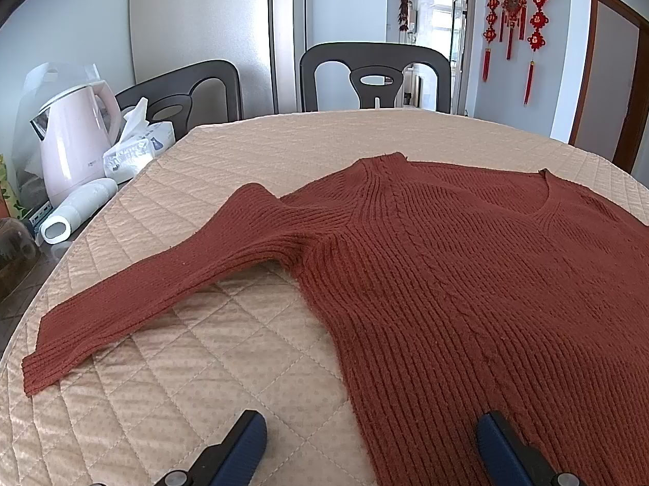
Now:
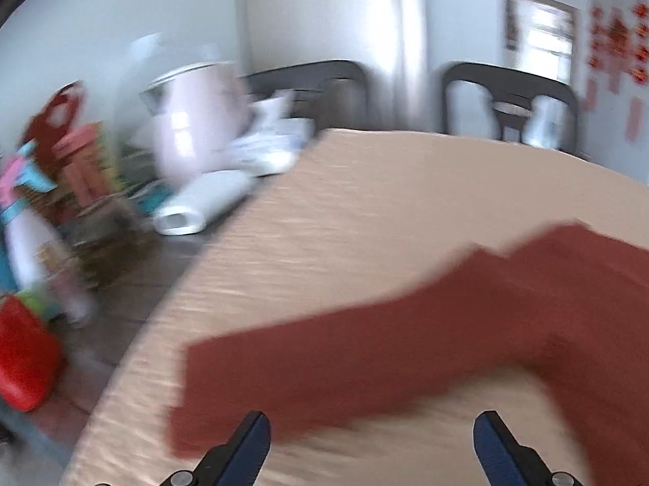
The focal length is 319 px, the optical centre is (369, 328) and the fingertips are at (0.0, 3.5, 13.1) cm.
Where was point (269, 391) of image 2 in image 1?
[86, 327]
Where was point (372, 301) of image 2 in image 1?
[169, 248]
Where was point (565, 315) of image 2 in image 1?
[327, 222]
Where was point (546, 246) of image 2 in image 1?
[339, 175]
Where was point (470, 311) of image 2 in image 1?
[227, 237]
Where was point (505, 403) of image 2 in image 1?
[253, 305]
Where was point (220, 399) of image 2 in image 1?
[58, 343]
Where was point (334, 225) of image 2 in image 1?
[168, 204]
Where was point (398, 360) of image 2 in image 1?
[163, 286]
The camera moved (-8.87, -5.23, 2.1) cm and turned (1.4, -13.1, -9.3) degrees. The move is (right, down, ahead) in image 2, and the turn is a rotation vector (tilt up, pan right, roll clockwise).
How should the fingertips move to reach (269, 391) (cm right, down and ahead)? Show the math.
Same point in image 1: (86, 327)
Lens distortion: too large to triangulate
Estimated depth ≈ 15.2 cm
Right of the camera ≈ -5.0 cm
Down from the camera ≈ 3.2 cm
Offset = (right, down, depth) - fingertips = (-5.0, 3.2, 15.2) - (0.0, 3.5, 13.1) = (-5.0, -0.3, 2.1) cm
Would closing now pinch that exact spot? no
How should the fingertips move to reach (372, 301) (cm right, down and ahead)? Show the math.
Same point in image 1: (169, 248)
Lens distortion: too large to triangulate
Estimated depth ≈ 18.8 cm
Right of the camera = (x - centre x) · depth / focal length = (372 - 369) · 18.8 / 319 = 0.2 cm
Down from the camera = (y - centre y) · depth / focal length = (301 - 328) · 18.8 / 319 = -1.6 cm
Offset = (right, down, depth) - fingertips = (0.2, -1.6, 18.8) - (0.0, 3.5, 13.1) = (0.2, -5.1, 5.7) cm
Would closing now pinch that exact spot? no
